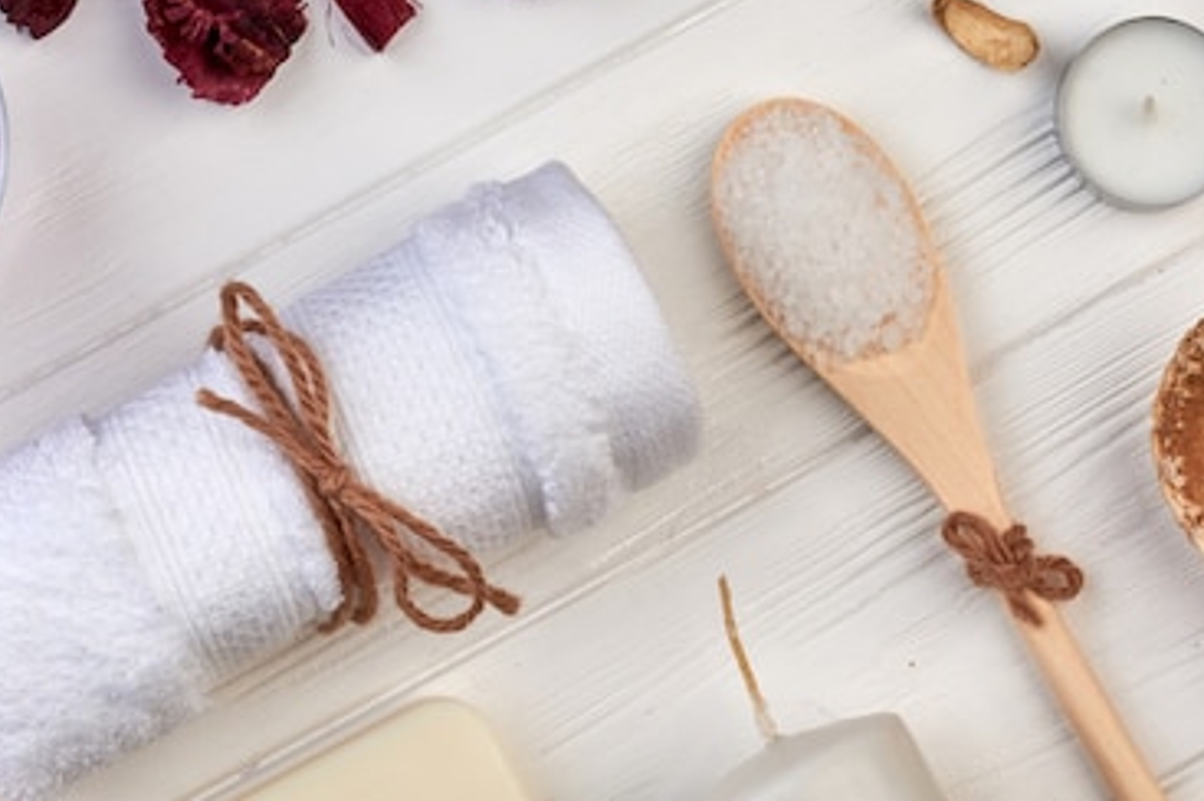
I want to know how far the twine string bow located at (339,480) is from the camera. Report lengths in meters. 0.683
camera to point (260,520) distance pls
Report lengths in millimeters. 693
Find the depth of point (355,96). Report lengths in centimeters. 75.1
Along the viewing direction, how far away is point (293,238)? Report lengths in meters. 0.749
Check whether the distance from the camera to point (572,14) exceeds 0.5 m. yes
